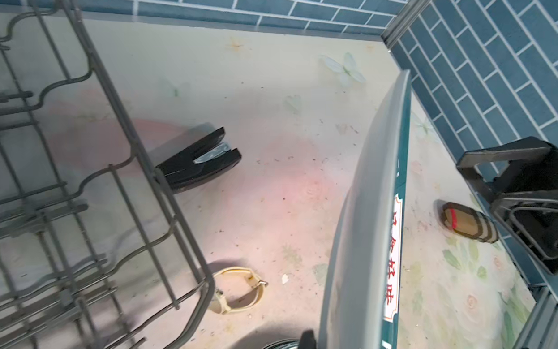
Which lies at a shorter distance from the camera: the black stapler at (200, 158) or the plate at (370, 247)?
Looks like the plate.
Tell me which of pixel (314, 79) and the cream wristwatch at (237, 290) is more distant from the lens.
Pixel (314, 79), I'd say.
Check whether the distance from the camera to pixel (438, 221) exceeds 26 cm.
Yep
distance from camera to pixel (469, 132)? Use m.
Looks like 0.706 m.
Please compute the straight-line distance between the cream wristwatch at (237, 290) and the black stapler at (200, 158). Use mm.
Estimated: 152 mm.
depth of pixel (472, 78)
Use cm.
I'd estimate 67.3 cm.
